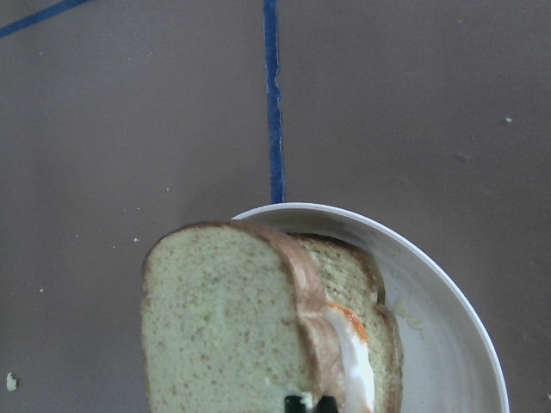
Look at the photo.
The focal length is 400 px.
Operator: Tell me how far into the scene the surface at [514, 26] sits, measured from the camera.
Robot: The surface at [514, 26] sits about 197mm away.
Operator: I'm trying to tell which is farther from the camera, the surface at [492, 334] or the surface at [368, 367].
Robot: The more distant is the surface at [492, 334].
Operator: What distance is the surface at [456, 207] from the camera at?
Robot: That's 210mm.
Operator: Is the surface at [349, 296] or the surface at [114, 336] the nearer one?
Robot: The surface at [349, 296].
Operator: If I drew a straight line from the surface at [514, 26] to the surface at [313, 295], how long would it be?
Robot: 169mm
Operator: Quick check: how far is the surface at [492, 334] from the surface at [349, 296]?
Robot: 77mm or so.
